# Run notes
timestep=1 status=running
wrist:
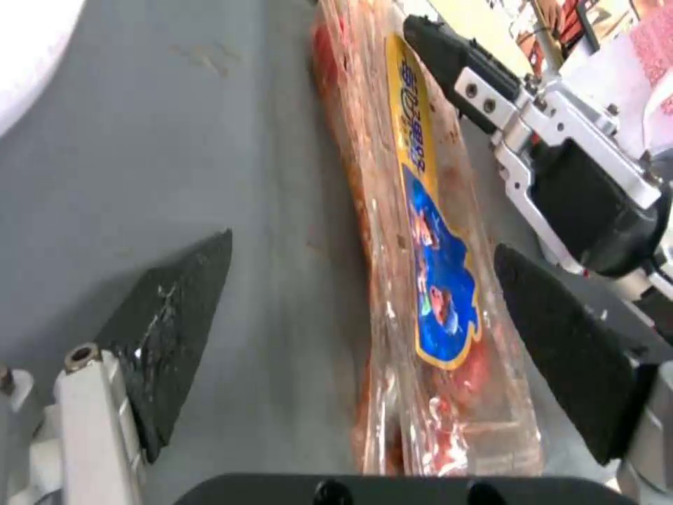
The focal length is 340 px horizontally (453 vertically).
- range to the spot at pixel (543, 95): 13.5 centimeters
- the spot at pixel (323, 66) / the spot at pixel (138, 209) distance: 10.5 centimeters
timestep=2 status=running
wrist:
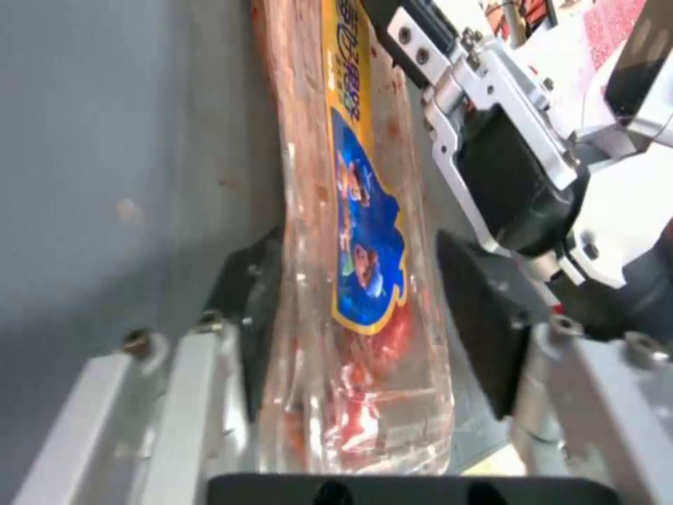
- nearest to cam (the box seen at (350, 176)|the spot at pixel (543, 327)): the spot at pixel (543, 327)
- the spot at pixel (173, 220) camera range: 10.9 centimeters
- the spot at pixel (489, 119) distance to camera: 12.5 centimeters
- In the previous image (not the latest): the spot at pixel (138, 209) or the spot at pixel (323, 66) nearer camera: the spot at pixel (138, 209)
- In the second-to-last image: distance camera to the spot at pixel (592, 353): 8.1 centimeters
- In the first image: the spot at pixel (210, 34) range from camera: 14.3 centimeters
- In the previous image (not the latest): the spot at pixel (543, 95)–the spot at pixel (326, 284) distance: 10.4 centimeters
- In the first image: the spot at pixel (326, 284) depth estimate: 13.9 centimeters
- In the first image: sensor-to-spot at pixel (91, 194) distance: 9.5 centimeters
